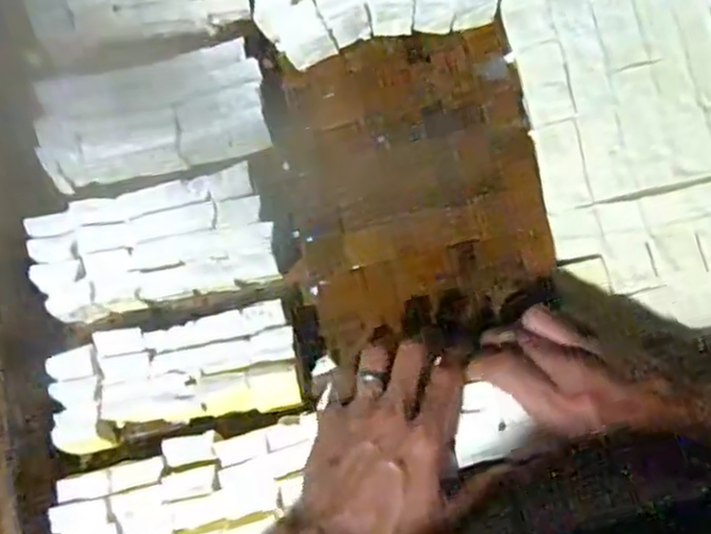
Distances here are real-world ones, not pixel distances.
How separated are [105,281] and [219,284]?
0.080 m

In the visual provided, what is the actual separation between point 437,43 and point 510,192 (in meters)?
0.141

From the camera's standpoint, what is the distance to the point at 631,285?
49.7 cm

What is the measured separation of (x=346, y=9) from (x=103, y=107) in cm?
20.0

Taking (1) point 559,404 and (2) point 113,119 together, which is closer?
(1) point 559,404

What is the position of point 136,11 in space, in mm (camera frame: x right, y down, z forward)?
(-170, -202, 586)

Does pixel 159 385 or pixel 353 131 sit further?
pixel 353 131

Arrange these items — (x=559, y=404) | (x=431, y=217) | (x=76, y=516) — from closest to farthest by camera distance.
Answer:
(x=559, y=404) → (x=76, y=516) → (x=431, y=217)

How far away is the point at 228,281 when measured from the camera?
530mm

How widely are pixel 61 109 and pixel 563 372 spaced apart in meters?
0.412

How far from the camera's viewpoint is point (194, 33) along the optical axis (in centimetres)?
59.2

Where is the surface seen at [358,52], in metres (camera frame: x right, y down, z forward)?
(0.005, -0.174, 0.583)

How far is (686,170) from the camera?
51.3 centimetres

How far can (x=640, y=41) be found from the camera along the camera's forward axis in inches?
21.29

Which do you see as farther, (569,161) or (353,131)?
(353,131)

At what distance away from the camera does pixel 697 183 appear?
0.509m

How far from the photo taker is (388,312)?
0.536 m

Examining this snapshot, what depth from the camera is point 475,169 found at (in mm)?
560

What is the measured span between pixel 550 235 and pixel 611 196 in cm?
5.4

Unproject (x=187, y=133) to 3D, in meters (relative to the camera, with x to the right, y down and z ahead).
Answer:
(-0.125, -0.101, 0.558)

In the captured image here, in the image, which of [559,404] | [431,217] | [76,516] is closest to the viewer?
[559,404]

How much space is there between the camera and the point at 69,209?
544mm

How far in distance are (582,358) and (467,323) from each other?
104mm
